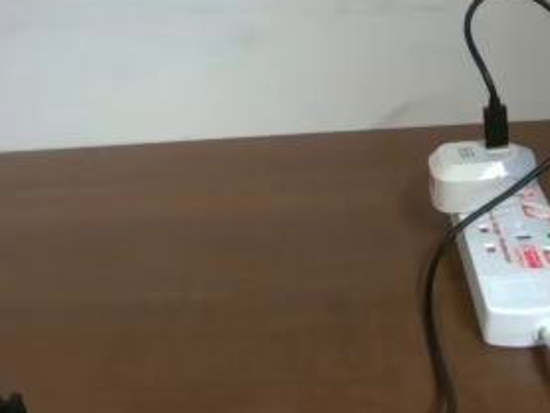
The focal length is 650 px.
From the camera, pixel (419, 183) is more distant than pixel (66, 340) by one hundred fourteen millimetres.
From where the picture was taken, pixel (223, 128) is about six hundred thirty-one millimetres away.
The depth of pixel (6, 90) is six hundred thirty-three millimetres.
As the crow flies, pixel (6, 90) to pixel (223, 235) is two hundred ninety-seven millimetres.
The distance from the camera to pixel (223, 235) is four hundred seventy-eight millimetres.
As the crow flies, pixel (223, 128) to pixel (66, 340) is two hundred ninety-three millimetres.
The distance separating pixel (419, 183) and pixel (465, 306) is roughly one hundred fifty-six millimetres.
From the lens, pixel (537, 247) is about three hundred seventy-four millimetres away.
